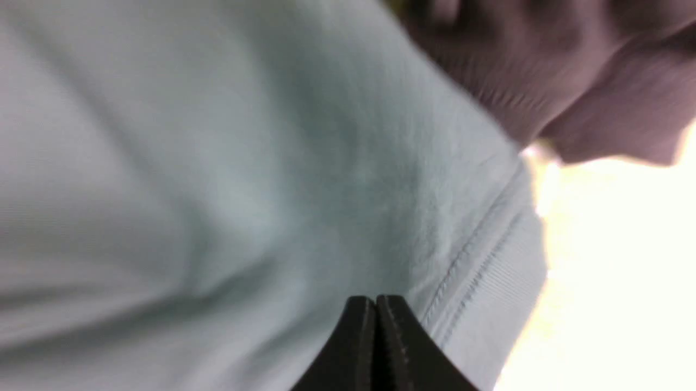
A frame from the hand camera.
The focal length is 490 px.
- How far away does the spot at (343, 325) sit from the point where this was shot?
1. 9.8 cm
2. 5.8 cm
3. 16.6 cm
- 1. 9.8 cm
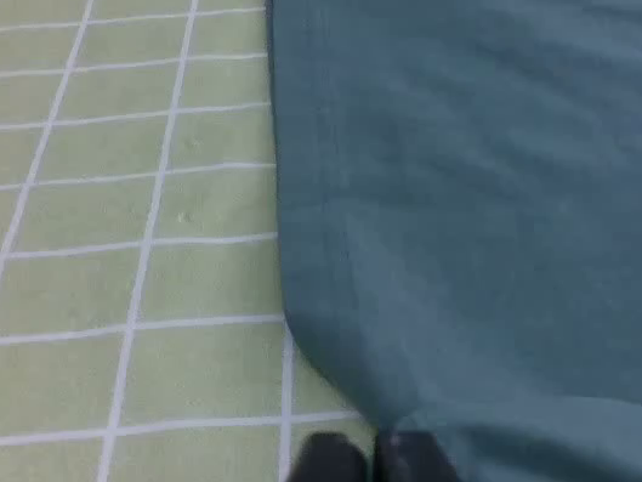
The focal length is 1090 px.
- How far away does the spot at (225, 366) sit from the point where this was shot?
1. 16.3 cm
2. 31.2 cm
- 2. 31.2 cm
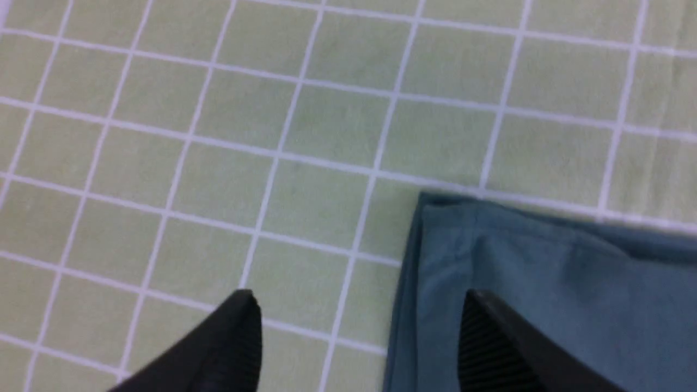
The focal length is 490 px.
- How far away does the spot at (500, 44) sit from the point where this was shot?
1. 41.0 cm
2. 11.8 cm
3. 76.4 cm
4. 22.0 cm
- 4. 22.0 cm
